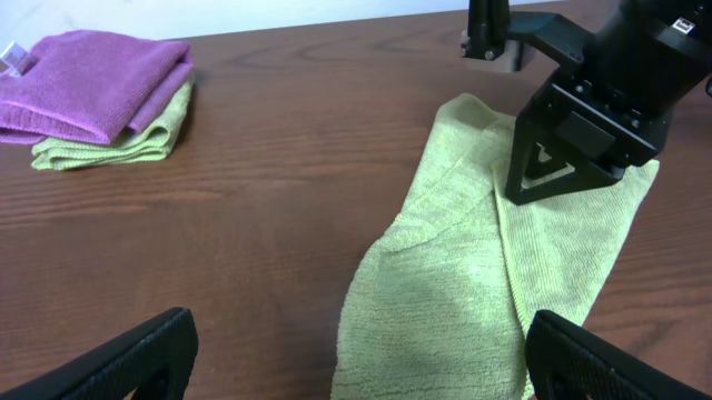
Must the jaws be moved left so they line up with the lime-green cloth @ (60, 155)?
Yes
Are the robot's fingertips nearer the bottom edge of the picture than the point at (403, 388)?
No.
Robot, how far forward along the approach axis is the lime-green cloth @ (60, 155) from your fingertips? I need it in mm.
230 millimetres ahead.
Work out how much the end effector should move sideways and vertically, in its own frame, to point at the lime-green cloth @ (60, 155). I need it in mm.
Move the gripper 263 millimetres to the left and 30 millimetres down.
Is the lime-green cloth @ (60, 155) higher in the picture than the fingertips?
Yes.
